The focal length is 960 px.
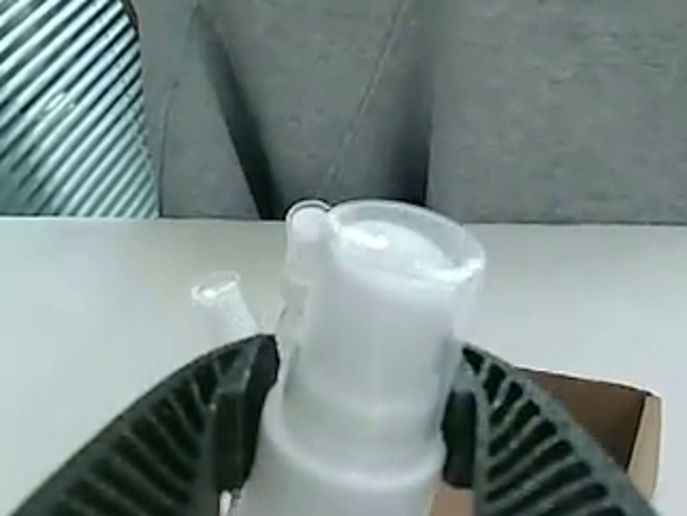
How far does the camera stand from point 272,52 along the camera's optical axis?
520 millimetres

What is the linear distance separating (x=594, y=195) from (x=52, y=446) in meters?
0.325

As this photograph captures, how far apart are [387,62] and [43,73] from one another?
0.934 meters

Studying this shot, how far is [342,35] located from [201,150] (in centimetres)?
12.8

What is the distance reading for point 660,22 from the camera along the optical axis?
0.456 metres

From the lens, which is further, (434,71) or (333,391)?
(434,71)

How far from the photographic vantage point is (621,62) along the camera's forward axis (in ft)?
1.561

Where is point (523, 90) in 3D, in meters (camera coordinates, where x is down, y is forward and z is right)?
(-0.087, 0.496, 0.093)

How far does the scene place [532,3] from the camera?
462 mm

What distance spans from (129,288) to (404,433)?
509 mm

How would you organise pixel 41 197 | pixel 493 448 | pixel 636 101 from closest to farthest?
pixel 493 448
pixel 636 101
pixel 41 197

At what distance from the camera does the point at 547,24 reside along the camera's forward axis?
46.8 cm

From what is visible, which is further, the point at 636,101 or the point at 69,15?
the point at 69,15

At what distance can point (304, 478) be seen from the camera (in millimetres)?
128

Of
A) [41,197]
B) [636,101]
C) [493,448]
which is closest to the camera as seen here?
[493,448]

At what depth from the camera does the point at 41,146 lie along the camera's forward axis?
1.326 meters

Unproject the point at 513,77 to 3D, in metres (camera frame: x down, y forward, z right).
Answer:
(-0.093, 0.491, 0.087)

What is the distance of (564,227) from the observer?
1.901ft

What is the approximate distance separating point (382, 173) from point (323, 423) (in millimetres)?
452

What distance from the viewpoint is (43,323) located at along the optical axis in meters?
0.602

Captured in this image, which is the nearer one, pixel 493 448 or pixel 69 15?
pixel 493 448

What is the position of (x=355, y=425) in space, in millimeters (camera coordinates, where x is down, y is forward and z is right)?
(22, 125, 2)
